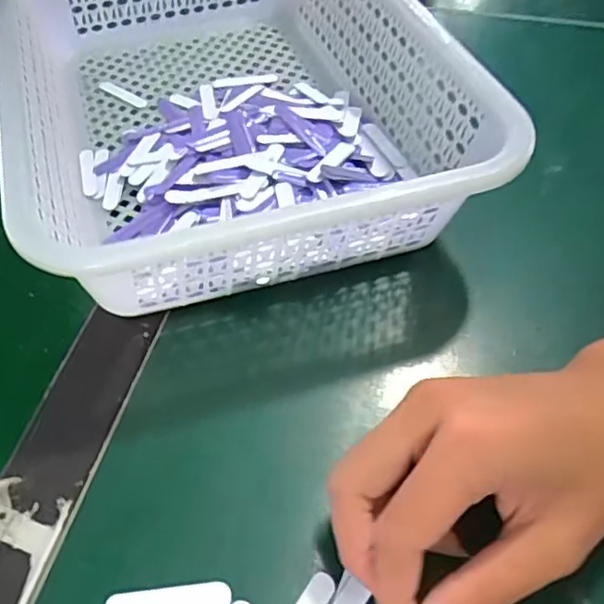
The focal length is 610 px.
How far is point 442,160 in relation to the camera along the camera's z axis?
0.378m

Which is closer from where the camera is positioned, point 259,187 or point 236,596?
point 236,596

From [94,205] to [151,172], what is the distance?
4.4 centimetres

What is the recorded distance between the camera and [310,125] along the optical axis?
0.422 meters

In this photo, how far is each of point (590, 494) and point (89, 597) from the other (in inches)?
7.79

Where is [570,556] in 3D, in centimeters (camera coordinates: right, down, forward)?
(9.4, 9.0, 23.3)

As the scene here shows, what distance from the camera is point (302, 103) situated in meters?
0.442

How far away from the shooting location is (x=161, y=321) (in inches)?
13.24

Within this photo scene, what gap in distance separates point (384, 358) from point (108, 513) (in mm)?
163

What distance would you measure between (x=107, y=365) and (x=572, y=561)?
0.223 metres

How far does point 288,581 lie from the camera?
0.260 meters

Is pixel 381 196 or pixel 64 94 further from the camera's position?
pixel 64 94

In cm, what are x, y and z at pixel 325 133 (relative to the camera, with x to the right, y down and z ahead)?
(1.5, -11.4, 41.8)

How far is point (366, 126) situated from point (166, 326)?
20.5 centimetres

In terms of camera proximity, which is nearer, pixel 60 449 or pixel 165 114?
pixel 60 449

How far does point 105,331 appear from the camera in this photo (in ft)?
1.077

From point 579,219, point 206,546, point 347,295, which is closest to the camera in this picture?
point 206,546

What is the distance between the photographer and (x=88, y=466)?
0.928 feet

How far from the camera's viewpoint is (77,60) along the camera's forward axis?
1.601 feet

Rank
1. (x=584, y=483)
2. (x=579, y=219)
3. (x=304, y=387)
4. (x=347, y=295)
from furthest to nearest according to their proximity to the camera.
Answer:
(x=579, y=219), (x=347, y=295), (x=304, y=387), (x=584, y=483)

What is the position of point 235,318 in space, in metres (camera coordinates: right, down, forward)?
(-0.038, 0.009, 0.344)

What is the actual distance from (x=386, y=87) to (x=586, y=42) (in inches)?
9.26

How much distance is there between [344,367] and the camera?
0.330m
